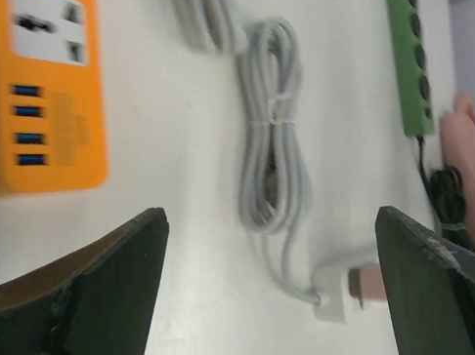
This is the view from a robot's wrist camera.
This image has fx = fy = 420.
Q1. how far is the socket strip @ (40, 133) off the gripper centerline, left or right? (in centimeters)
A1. About 10.3 centimeters left, I think.

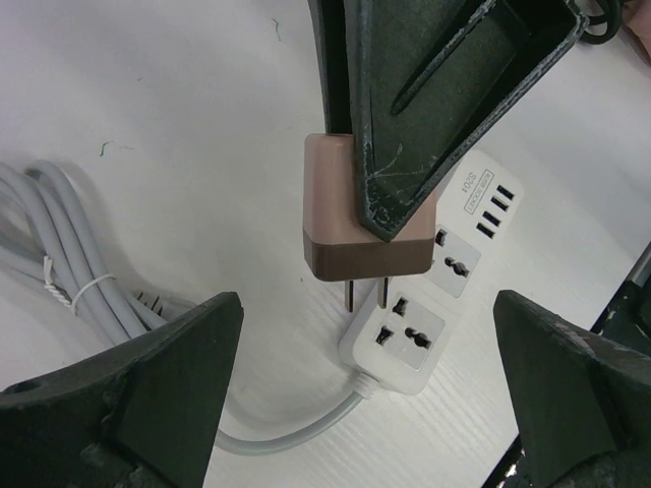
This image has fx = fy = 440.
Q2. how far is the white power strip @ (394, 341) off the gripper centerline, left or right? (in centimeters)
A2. About 1.4 centimeters right, I think.

